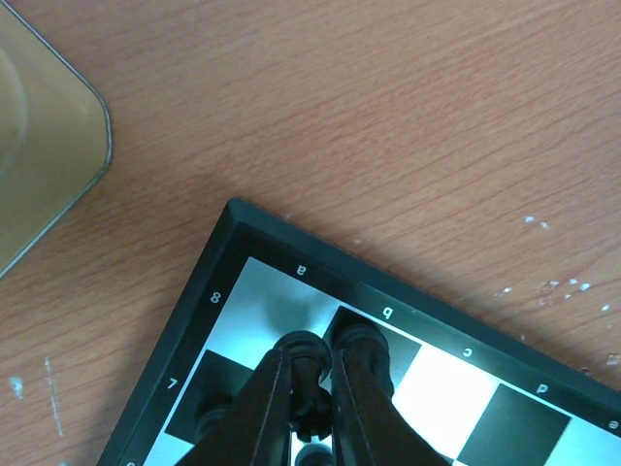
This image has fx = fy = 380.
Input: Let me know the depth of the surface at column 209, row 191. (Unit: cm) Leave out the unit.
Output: 13.1
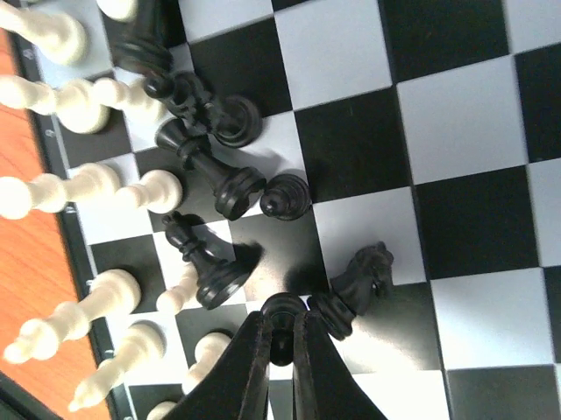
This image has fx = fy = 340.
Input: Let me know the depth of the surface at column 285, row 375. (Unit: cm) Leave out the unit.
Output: 12.8
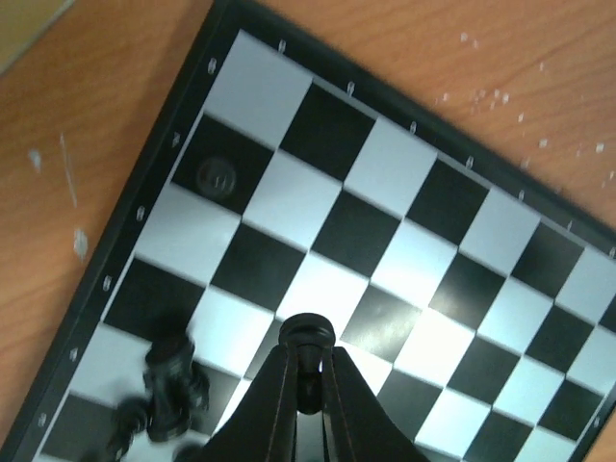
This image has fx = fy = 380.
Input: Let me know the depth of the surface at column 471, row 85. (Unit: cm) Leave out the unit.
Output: 17.9
